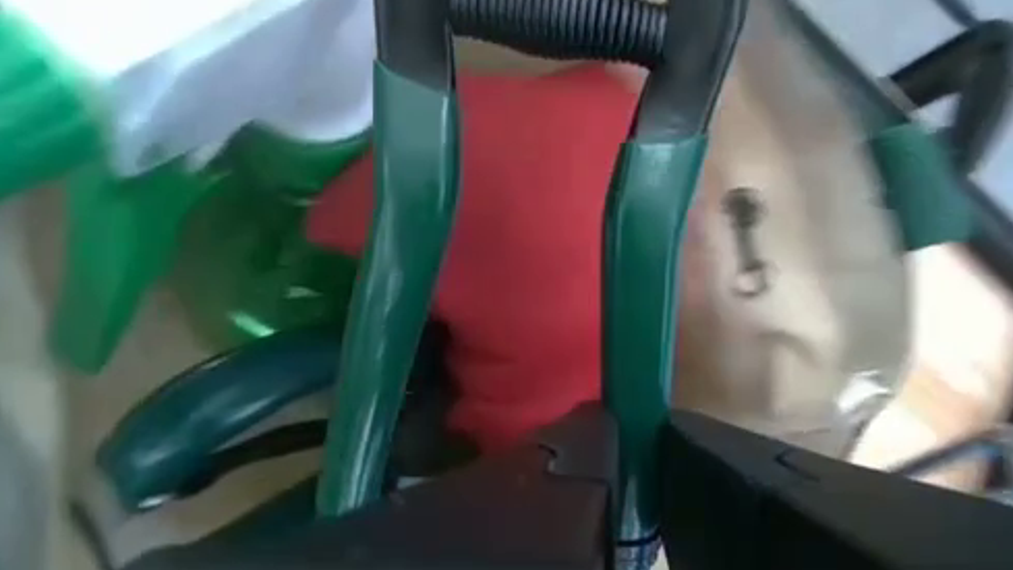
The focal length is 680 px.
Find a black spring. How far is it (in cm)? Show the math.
Pixel: (545, 13)
Endpoints: (451, 0), (663, 29)
Size in pixels = √((663 - 451)² + (29 - 0)²) = 214 px
Actual size ≈ 2.6 cm
Depth = focal length × actual size / size in pixels = 680 × 2.6 / 214 = 8.3 cm
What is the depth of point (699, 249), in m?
0.168
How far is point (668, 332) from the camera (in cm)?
9.2
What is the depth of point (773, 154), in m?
0.154
